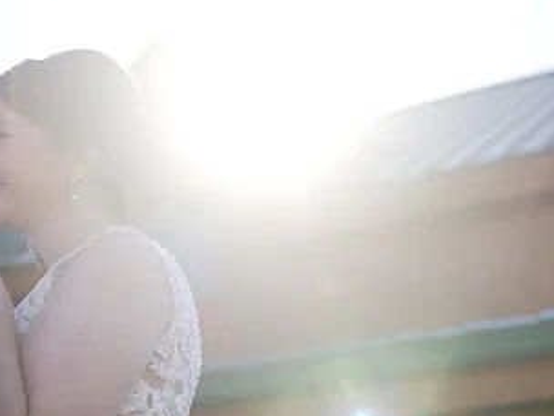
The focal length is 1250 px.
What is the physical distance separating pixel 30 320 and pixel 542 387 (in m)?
4.74

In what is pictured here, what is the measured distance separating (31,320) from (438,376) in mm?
4815

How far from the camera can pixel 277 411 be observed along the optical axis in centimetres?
746

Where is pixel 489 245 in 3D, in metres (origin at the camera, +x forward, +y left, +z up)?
(12.74, -2.17, -0.38)

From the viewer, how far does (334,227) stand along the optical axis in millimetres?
13732

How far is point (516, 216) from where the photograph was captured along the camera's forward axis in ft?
41.5

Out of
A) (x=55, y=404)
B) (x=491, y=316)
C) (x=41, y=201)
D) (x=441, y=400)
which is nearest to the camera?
(x=55, y=404)

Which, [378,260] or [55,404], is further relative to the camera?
[378,260]

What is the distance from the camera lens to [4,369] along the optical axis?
7.56 ft

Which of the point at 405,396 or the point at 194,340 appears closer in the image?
the point at 194,340

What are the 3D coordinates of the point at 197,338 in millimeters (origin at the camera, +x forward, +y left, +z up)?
(2817, 178, -293)

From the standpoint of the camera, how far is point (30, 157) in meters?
2.69

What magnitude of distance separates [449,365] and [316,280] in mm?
6874

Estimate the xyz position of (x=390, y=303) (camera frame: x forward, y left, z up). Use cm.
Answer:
(1326, -121, -102)

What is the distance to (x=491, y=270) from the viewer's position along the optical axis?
12672 mm

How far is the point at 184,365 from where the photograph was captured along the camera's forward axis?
105 inches

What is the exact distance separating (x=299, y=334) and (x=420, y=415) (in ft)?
21.5

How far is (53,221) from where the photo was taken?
8.94ft

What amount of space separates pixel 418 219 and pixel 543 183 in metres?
1.54

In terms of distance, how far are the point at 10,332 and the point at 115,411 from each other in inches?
9.9

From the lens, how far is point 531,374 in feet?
22.3

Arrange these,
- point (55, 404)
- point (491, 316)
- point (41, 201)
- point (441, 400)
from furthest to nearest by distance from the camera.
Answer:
point (491, 316) > point (441, 400) > point (41, 201) > point (55, 404)

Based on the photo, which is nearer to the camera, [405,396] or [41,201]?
[41,201]
